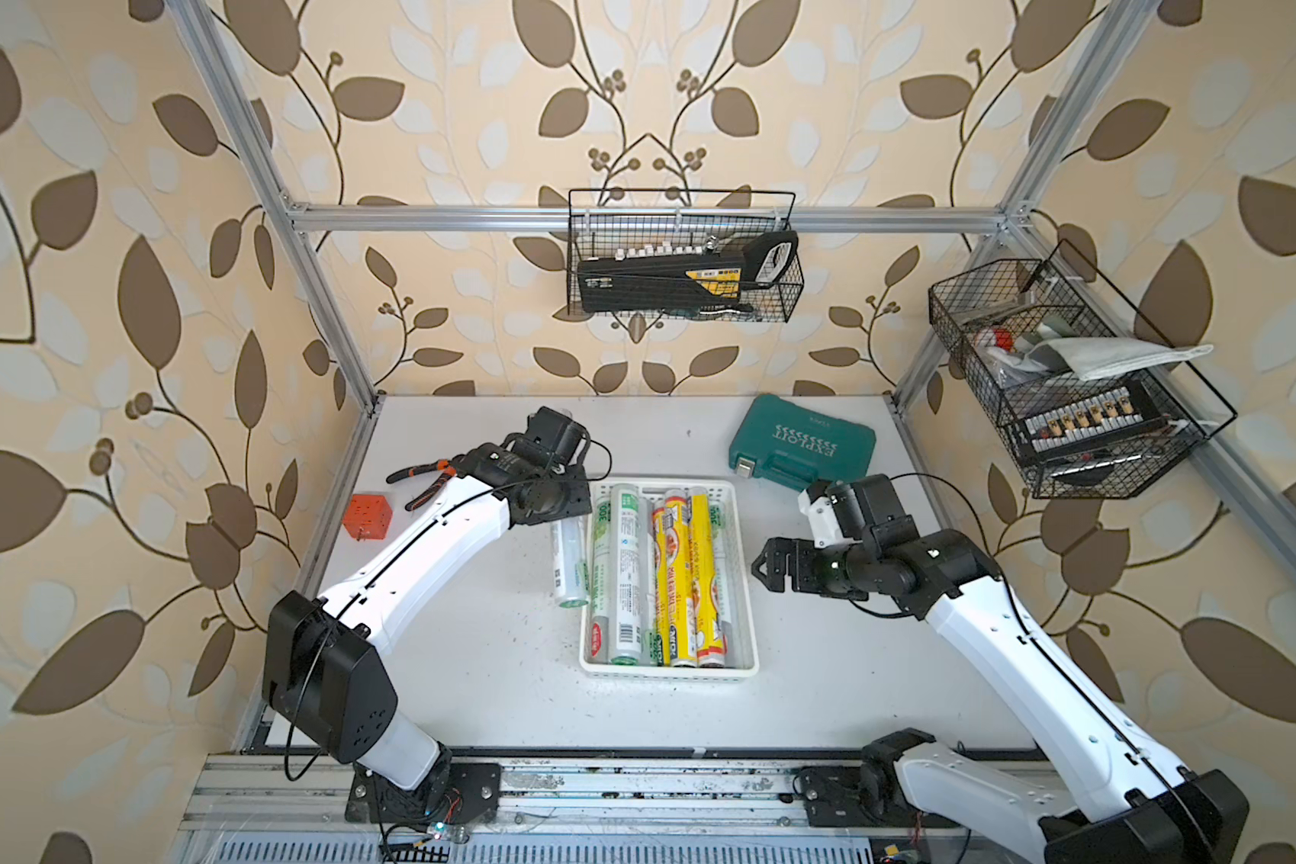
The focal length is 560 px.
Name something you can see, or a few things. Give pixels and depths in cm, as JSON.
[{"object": "white green wrap roll long", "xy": [626, 616], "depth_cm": 83.3}, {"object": "white paper bundle", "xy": [1091, 358], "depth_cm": 64.4}, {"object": "black yellow tool box", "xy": [718, 271], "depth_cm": 82.2}, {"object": "socket bit set", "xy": [1115, 412], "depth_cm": 66.8}]
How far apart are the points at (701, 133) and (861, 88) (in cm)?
22.8
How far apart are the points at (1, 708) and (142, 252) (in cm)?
50.3
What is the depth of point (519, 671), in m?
0.87
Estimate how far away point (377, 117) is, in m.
0.83
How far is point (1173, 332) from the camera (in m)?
0.67
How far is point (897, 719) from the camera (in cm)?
81.5
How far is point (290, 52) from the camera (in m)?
0.77
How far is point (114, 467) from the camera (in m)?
0.63
